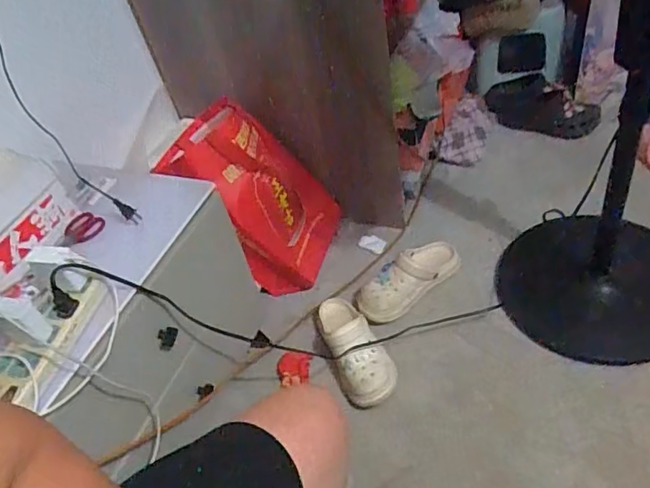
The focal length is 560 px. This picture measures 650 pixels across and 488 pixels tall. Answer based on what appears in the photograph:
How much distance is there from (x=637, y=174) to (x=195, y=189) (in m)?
1.005

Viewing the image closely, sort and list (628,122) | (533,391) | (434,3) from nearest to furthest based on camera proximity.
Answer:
1. (628,122)
2. (533,391)
3. (434,3)

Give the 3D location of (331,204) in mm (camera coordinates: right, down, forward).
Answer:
(15, -95, 1349)

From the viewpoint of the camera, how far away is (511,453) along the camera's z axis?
3.172 feet

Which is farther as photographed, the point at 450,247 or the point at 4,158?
the point at 450,247

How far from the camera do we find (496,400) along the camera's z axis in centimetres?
104.8

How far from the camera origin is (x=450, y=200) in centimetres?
144.4

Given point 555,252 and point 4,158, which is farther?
point 555,252

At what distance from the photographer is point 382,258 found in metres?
1.333

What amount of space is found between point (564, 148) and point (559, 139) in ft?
0.092

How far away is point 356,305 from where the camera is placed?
3.943 feet

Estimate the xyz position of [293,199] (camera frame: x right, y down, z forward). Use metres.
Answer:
(-0.070, -0.101, 1.246)

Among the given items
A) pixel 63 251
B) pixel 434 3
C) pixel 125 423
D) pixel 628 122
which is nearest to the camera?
pixel 63 251

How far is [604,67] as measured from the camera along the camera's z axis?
1.451 meters

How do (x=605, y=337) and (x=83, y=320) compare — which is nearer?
(x=83, y=320)

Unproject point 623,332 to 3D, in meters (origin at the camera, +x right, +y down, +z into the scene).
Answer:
(0.571, 0.170, 1.064)

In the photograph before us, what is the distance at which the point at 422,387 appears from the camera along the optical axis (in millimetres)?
1077

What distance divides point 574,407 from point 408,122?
64.6 cm

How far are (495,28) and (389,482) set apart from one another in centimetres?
112.7

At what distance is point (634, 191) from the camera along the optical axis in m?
1.220

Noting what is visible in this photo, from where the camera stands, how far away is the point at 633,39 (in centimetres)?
83.4

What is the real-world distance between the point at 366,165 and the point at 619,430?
0.710m

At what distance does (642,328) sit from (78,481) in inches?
41.54
